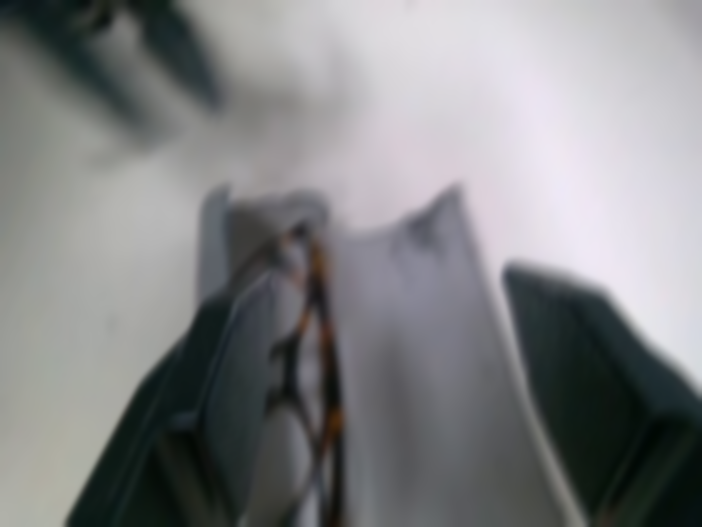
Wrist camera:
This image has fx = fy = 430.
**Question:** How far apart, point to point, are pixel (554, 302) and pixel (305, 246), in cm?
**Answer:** 14.5 centimetres

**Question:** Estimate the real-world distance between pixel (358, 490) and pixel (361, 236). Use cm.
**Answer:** 11.8 centimetres

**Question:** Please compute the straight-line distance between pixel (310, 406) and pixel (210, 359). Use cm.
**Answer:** 11.6 centimetres

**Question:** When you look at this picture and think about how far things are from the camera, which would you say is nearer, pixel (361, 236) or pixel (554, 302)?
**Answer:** pixel (554, 302)

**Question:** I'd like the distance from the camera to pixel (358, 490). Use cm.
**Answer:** 15.7 centimetres

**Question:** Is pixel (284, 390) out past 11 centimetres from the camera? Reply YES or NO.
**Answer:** YES

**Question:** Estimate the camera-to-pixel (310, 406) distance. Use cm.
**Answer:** 17.3 centimetres

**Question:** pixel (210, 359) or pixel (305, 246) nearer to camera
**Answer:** pixel (210, 359)

